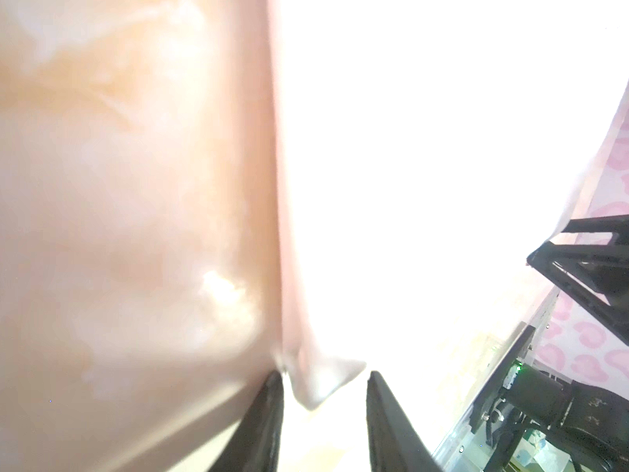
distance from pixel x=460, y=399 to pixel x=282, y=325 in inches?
11.6
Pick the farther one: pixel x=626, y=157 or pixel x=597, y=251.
pixel x=626, y=157
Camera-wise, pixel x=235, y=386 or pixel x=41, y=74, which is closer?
pixel x=41, y=74
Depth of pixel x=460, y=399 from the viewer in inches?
11.1
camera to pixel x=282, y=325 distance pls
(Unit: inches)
3.3
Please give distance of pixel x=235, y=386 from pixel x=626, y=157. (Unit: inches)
27.5
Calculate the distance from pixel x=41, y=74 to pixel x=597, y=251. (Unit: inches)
10.4
